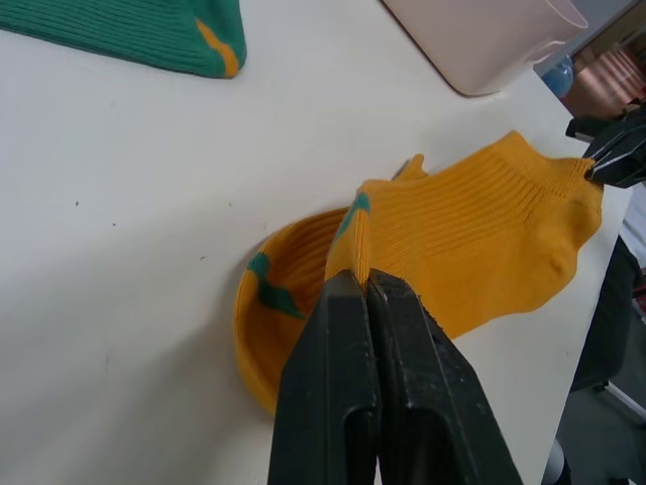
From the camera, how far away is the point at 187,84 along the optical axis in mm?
184

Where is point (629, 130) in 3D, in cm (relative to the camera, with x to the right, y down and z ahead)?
(14.9, -5.3, 19.2)

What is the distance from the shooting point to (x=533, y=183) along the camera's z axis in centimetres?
19.5

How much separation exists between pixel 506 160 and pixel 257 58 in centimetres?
14.4

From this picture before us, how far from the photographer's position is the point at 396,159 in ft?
0.813

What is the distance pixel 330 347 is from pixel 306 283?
0.295 feet

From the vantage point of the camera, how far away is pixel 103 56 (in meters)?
0.166

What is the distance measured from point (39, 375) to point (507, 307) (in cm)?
19.3

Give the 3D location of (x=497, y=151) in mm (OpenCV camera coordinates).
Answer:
(86, -44, 198)

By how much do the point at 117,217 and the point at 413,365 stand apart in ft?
0.374

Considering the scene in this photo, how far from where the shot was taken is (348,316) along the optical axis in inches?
2.78

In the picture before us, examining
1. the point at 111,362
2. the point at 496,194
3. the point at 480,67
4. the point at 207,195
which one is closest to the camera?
the point at 111,362

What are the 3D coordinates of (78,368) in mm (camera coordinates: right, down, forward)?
(-67, 35, 108)

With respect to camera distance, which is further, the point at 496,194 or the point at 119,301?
the point at 496,194

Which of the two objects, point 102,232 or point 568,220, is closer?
point 102,232

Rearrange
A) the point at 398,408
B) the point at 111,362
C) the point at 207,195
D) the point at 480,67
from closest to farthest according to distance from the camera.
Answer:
the point at 398,408
the point at 111,362
the point at 207,195
the point at 480,67

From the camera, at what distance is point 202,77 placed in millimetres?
192

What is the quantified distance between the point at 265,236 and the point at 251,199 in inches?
0.72

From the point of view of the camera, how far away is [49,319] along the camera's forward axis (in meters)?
0.110

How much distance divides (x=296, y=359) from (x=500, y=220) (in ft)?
0.515

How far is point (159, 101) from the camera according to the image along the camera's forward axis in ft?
0.558

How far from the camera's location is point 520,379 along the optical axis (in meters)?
0.202

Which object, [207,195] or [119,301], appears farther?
[207,195]
